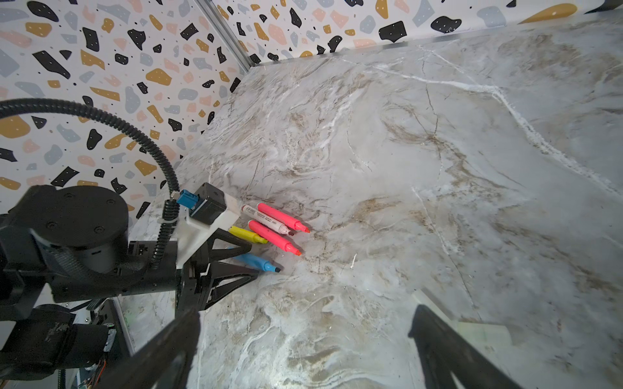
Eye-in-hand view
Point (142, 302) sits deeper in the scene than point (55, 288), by 23.7 centimeters.
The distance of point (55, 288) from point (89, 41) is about 61.2 centimeters.
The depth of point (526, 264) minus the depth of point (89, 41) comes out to -32.6 centimeters.
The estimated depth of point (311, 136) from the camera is 43.4 centimeters.
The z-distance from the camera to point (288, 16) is 56.7 centimeters.
